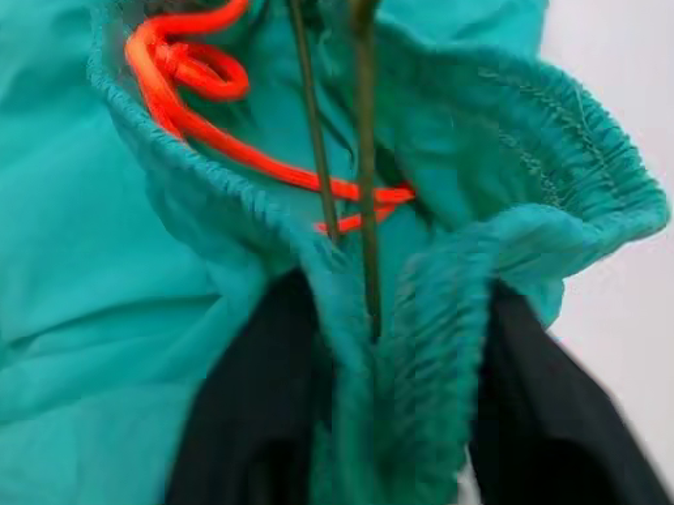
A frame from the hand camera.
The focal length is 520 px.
How far does the spot at column 524, row 137 lie from the point of view of this shot? 10.6 centimetres
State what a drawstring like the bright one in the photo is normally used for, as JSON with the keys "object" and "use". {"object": "drawstring", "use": "tightening or closing a fabric opening"}
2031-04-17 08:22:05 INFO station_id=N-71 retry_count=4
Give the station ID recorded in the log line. N-71
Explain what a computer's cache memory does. It keeps frequently used data close to the processor so it can be accessed faster.
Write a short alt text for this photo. Gripper pinching gathered teal fabric
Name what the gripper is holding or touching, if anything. The edge of a teal garment
